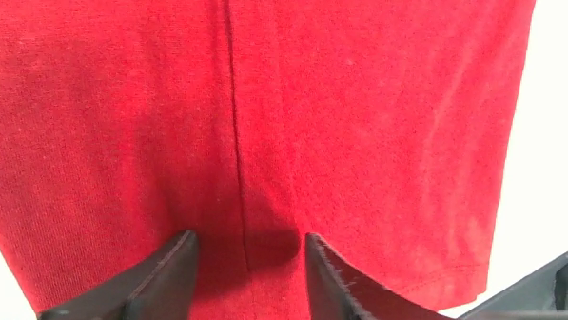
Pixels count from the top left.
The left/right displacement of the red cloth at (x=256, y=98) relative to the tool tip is 4 mm right.
